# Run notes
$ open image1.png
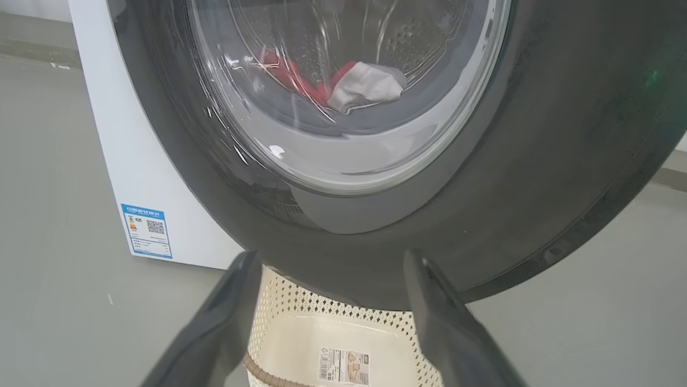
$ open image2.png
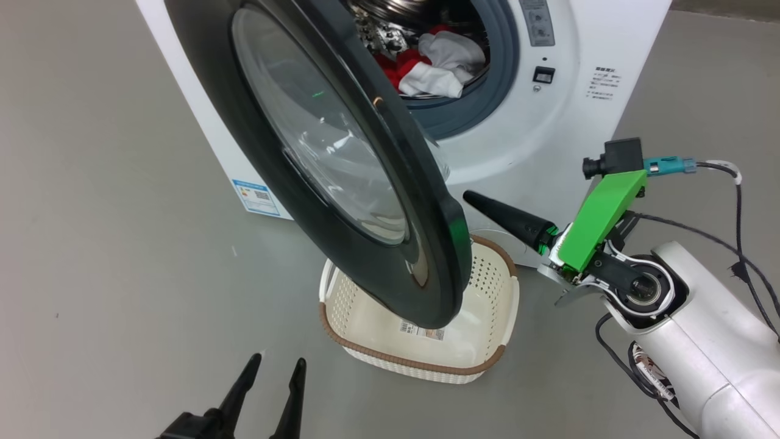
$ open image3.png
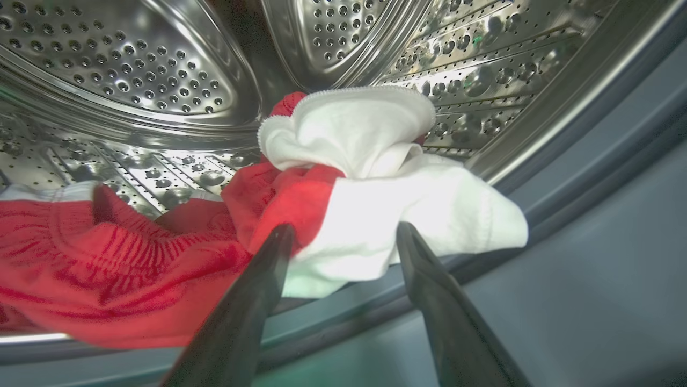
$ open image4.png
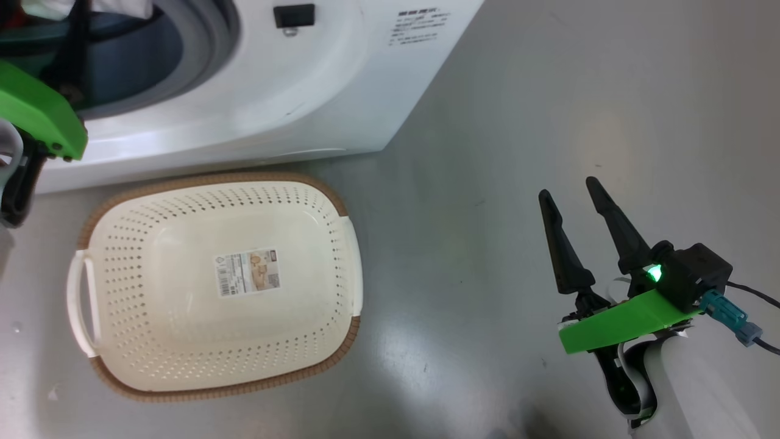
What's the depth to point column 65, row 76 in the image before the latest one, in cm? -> The camera's distance to point column 65, row 76 in the image before the latest one comes out to 25.7 cm.
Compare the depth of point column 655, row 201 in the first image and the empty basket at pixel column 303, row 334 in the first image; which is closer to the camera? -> Between point column 655, row 201 in the first image and the empty basket at pixel column 303, row 334 in the first image, the one more in the foreground is the empty basket at pixel column 303, row 334 in the first image.
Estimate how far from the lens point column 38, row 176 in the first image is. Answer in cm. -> From where the picture was taken, point column 38, row 176 in the first image is about 79.7 cm away.
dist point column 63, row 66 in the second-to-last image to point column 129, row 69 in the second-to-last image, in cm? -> Measured point to point, point column 63, row 66 in the second-to-last image and point column 129, row 69 in the second-to-last image are 6.3 cm apart.
